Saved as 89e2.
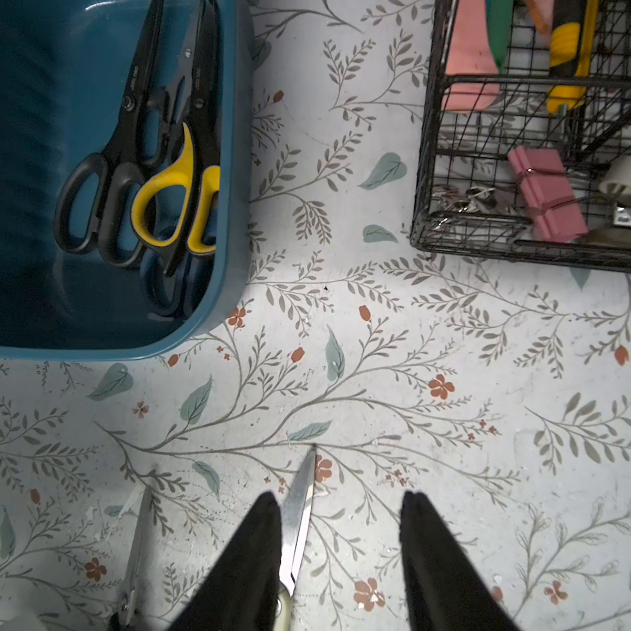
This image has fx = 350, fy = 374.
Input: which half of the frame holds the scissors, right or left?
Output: left
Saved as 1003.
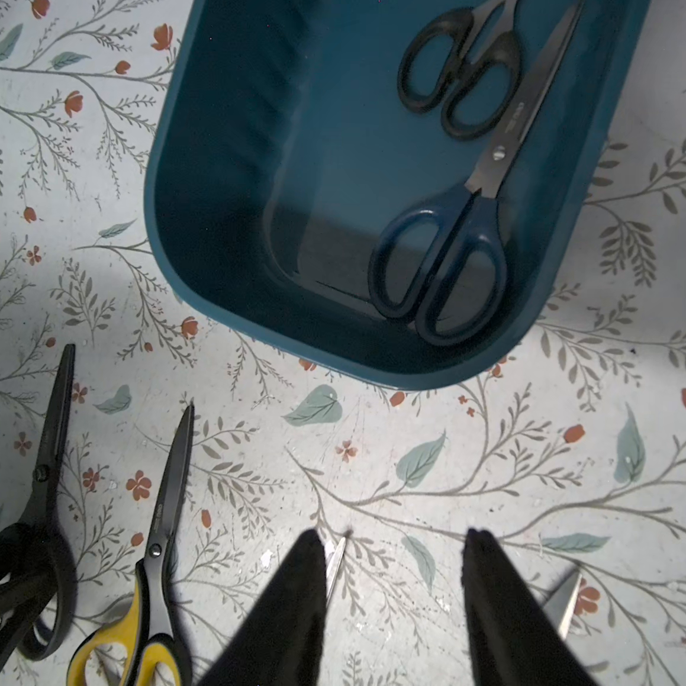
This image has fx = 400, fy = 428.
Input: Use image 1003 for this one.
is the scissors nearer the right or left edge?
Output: right
